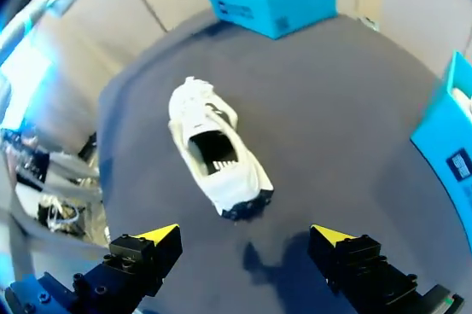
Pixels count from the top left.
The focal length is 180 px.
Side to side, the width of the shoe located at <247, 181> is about 7.7 cm.
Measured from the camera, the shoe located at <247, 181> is 19.6 cm away.
